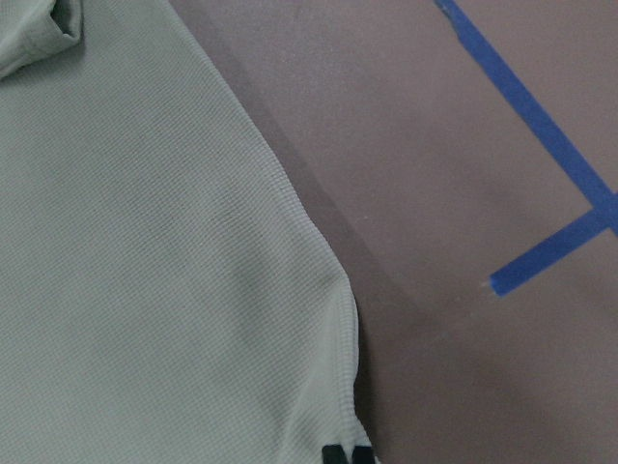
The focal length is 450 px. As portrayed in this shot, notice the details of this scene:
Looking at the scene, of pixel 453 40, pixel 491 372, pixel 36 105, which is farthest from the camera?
pixel 36 105

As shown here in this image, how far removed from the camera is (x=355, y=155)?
8.18 inches

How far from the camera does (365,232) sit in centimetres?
20.2

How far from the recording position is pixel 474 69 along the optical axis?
0.672 ft

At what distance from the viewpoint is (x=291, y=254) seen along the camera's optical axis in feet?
0.664

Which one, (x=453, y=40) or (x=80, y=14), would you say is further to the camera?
(x=80, y=14)

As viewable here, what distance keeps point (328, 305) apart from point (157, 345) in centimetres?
8.3

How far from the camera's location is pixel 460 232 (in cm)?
19.5

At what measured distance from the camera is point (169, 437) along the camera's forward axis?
200 mm

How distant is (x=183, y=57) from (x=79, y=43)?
0.204 ft

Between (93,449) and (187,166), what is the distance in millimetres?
139

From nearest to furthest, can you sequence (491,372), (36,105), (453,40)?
(491,372) < (453,40) < (36,105)

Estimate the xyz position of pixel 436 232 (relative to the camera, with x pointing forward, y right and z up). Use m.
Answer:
(0.197, 0.056, -0.001)

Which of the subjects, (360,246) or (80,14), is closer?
(360,246)

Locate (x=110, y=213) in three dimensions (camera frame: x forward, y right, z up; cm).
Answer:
(22.2, -9.9, 0.9)

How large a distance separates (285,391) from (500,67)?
0.174 meters

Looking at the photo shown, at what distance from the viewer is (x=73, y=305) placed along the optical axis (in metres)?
0.218

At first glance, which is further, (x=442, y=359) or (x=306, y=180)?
(x=306, y=180)

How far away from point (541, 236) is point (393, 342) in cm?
7.7

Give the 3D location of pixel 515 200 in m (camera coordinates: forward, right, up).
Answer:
(0.193, 0.089, 0.013)

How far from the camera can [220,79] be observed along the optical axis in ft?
0.722

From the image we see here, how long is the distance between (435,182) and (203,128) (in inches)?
4.50

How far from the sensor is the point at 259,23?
22.6 cm
